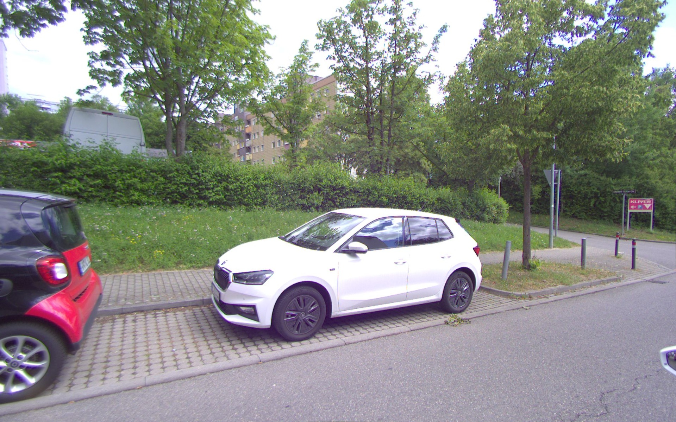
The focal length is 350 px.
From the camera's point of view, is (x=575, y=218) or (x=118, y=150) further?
(x=575, y=218)

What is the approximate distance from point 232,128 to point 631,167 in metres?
25.7

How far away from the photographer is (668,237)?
20184 millimetres

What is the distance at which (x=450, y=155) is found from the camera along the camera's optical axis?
8329 millimetres

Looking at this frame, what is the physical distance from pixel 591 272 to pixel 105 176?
1199cm

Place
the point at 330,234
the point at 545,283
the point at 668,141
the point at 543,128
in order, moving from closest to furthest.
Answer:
the point at 330,234 < the point at 545,283 < the point at 543,128 < the point at 668,141

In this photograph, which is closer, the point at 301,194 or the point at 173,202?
the point at 173,202

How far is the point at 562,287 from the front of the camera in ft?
23.0

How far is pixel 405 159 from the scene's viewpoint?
86.5ft

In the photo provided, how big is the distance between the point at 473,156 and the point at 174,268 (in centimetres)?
745

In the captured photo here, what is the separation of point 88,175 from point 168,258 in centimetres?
359

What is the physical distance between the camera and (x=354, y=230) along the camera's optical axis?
14.5 ft

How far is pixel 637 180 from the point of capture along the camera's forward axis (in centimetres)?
2263

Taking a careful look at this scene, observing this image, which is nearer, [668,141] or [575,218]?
[575,218]

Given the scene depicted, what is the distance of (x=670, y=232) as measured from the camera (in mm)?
21638

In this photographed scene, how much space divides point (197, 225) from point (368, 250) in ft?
17.1

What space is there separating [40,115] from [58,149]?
292 feet

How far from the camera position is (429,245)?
487 cm

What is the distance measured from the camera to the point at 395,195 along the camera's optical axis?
14.5m

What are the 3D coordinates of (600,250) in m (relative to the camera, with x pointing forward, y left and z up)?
(13.04, -9.78, -1.33)

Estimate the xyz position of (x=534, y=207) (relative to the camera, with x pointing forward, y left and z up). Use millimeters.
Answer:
(26680, -14934, 458)

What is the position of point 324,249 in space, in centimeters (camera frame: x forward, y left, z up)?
(410, 20, -41)

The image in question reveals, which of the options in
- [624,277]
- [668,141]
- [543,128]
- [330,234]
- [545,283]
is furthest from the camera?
[668,141]
